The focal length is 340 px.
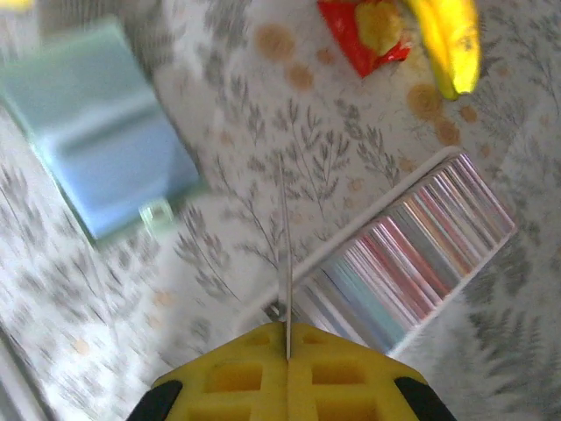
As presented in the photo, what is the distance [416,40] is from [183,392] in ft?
1.375

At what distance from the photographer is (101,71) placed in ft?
0.910

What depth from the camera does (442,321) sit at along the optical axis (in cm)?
33.6

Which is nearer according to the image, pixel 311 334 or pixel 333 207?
pixel 311 334

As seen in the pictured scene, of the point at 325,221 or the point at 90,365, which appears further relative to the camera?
the point at 325,221

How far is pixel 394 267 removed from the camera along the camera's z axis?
0.270 metres

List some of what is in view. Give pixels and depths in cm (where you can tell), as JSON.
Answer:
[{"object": "credit cards", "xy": [413, 255], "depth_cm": 27.5}, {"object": "single card", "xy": [284, 255]}]

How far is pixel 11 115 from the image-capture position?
262 millimetres

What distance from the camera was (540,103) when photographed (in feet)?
1.340

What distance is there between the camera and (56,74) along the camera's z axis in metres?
0.266

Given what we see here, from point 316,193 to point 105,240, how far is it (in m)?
0.185

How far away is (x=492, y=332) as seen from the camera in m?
0.349

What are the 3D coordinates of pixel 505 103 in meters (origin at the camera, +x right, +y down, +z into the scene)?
(0.259, -0.124, 0.395)

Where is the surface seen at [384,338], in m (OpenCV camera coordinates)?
(0.077, 0.098, 0.259)

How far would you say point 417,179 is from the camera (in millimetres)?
300

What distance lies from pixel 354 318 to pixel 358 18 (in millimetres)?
275

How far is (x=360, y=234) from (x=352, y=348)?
20.4 centimetres

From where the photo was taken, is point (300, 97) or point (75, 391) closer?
point (75, 391)
